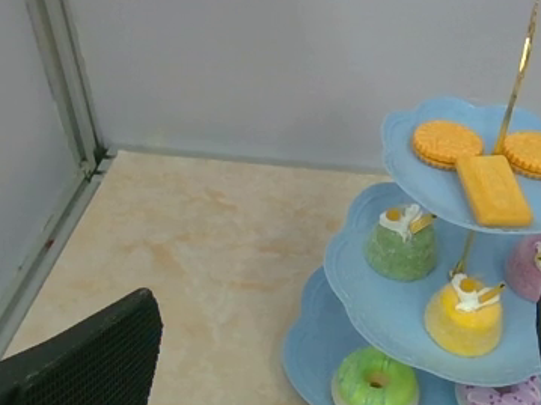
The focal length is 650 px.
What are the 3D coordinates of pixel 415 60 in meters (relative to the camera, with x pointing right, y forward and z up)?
(0.155, 0.681, 0.150)

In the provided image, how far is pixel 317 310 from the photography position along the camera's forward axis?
580mm

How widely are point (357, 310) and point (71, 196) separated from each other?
43.2cm

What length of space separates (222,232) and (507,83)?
13.40 inches

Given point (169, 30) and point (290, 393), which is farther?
point (169, 30)

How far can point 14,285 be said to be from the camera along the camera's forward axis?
0.677 meters

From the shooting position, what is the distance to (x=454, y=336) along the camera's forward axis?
1.407 feet

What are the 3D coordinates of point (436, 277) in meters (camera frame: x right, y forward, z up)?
(0.126, 0.481, -0.057)

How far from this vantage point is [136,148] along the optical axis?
32.13 inches

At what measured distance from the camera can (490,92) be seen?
27.02 inches

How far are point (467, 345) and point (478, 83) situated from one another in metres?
0.351

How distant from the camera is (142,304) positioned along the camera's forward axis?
5.48 inches

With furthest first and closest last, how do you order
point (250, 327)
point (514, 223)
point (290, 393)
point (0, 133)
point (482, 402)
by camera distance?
point (0, 133), point (250, 327), point (290, 393), point (482, 402), point (514, 223)

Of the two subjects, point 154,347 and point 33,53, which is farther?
point 33,53

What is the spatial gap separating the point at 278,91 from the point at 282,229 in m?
0.161

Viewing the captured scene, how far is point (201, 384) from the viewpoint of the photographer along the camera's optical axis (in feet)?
1.779

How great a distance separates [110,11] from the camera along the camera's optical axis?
710 millimetres

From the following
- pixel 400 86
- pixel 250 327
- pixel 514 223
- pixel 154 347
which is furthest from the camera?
pixel 400 86

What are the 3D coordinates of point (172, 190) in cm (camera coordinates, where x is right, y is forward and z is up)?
(-10.4, 73.2, 1.3)

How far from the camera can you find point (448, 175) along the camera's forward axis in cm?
41.0

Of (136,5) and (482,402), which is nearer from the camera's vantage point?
(482,402)

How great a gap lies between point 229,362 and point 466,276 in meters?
0.223

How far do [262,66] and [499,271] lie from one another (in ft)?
1.181
